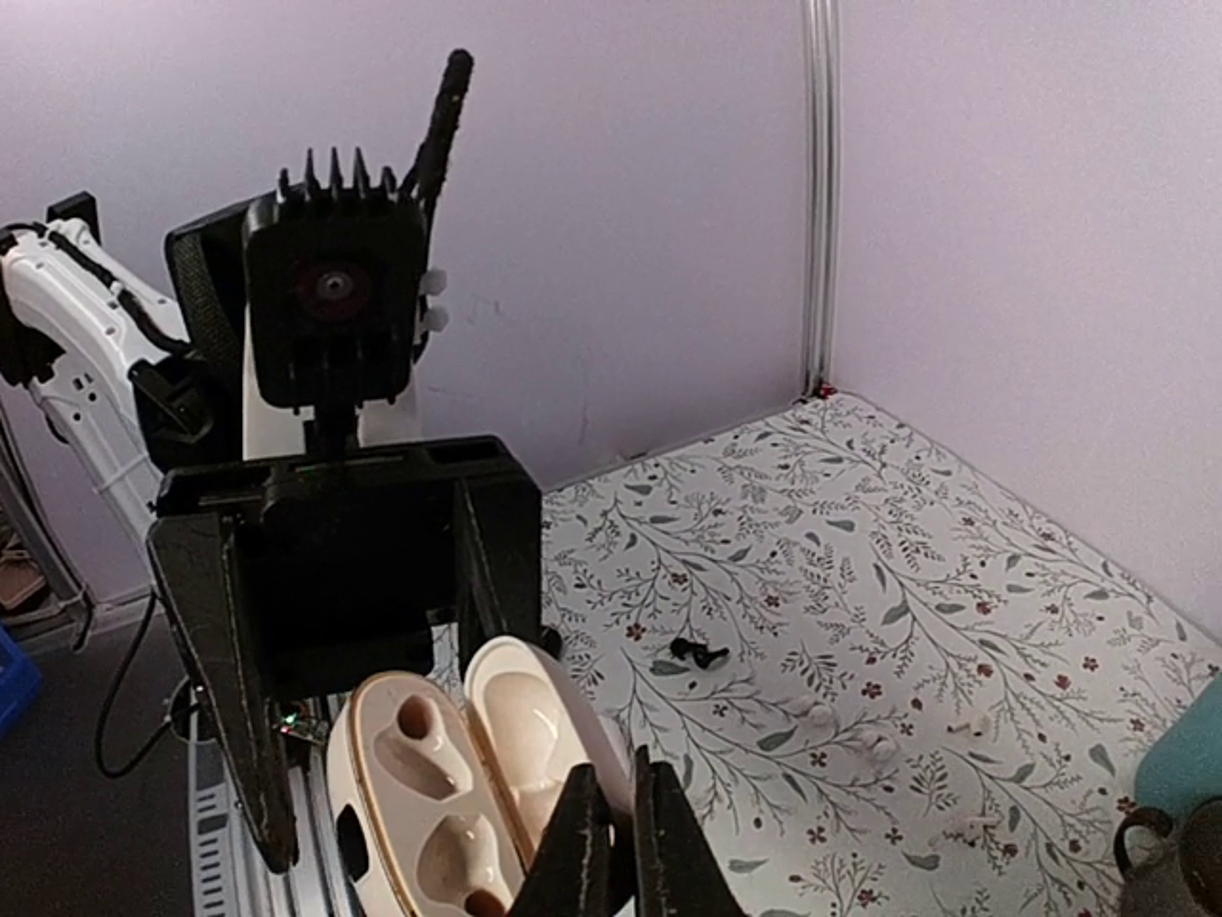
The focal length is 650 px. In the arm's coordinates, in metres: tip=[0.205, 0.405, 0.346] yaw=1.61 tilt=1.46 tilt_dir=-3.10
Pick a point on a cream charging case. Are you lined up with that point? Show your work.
Cream charging case: at (443, 793)
Spot straight below the gripper: (621, 787)
Gap right in the image: about -0.031 m
Gap up in the image: about 0.001 m
Image right, in the arm's axes = (cos(yaw), sin(yaw)) = (cos(1.61), sin(1.61)) = (-0.039, 0.999)
Image up, in the arm's axes = (-sin(yaw), cos(yaw)) = (-0.999, -0.039)
Move = gap right * image right + gap up * image up = -0.031 * (-0.039, 0.999) + 0.001 * (-0.999, -0.039) = (0.000, -0.031) m
Target = tip + move = (0.205, 0.405) + (0.000, -0.031) = (0.205, 0.374) m
Length of the move = sqrt(0.000^2 + (-0.031)^2) = 0.031 m
Lined up (within 0.02 m)? 0.031 >= 0.02, so no
